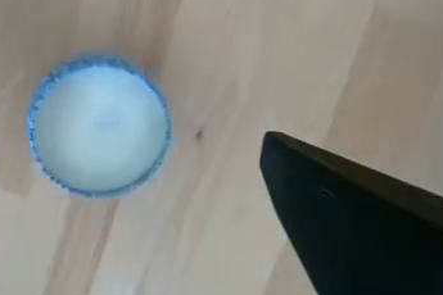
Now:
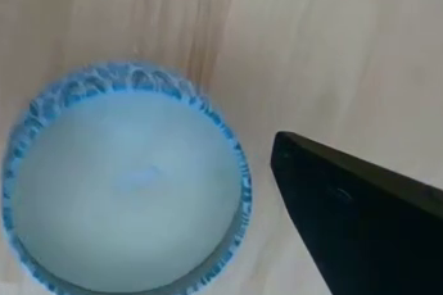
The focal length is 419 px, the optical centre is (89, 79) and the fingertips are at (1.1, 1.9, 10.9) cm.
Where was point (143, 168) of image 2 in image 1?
[110, 114]
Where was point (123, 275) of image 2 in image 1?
[94, 174]
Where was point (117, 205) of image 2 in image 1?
[94, 135]
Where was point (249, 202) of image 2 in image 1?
[168, 140]
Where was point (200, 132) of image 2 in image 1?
[144, 96]
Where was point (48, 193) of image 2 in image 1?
[55, 121]
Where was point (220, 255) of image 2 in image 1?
[150, 171]
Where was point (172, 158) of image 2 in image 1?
[127, 111]
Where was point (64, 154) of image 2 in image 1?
[67, 100]
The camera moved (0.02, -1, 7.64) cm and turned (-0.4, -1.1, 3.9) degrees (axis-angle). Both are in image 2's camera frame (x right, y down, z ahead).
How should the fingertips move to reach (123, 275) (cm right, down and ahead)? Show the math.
Match in image 1: (94, 174)
Lens distortion: small
With the camera's turn undone = (94, 174) rotated by (0.4, 1.1, -3.9) degrees = (108, 170)
Parallax in y = 170 - 275 = -105 px
Pixels from centre = 170 - 79 = 91 px
Depth = (focal length * move down - pixels from centre * move ahead) / parallax = (419 * (-1) - 91 * 7.64) / (-105) = (-419 - 695.24) / (-105) = -1114.24 / (-105) = 10.6 cm
Right of the camera = (x - centre x) * depth / focal length = (123 - 89) * 10.6 / 419 = 0.9 cm
Down from the camera = (y - centre y) * depth / focal length = (275 - 79) * 10.6 / 419 = 5.0 cm
Offset = (right, down, depth) - fingertips = (0.9, 5.0, 10.6) - (1.1, 1.9, 10.9) = (-0.2, 3.1, -0.3) cm
Is that point where the fingertips would close? no
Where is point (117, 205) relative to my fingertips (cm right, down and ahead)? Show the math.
Match in image 1: (94, 135)
Lens distortion: small
With the camera's turn undone = (94, 135) rotated by (0.4, 1.1, -3.9) degrees = (106, 131)
Parallax in y = 131 - 205 = -74 px
Pixels from centre = 131 - 79 = 52 px
Depth = (focal length * move down - pixels from centre * move ahead) / parallax = (419 * (-1) - 52 * 7.64) / (-74) = (-419 - 397.28) / (-74) = -816.28 / (-74) = 11.0 cm
Right of the camera = (x - centre x) * depth / focal length = (117 - 89) * 11.0 / 419 = 0.7 cm
Down from the camera = (y - centre y) * depth / focal length = (205 - 79) * 11.0 / 419 = 3.3 cm
Offset = (right, down, depth) - fingertips = (0.7, 3.3, 11.0) - (1.1, 1.9, 10.9) = (-0.4, 1.4, 0.1) cm
Is that point where the fingertips would close? maybe
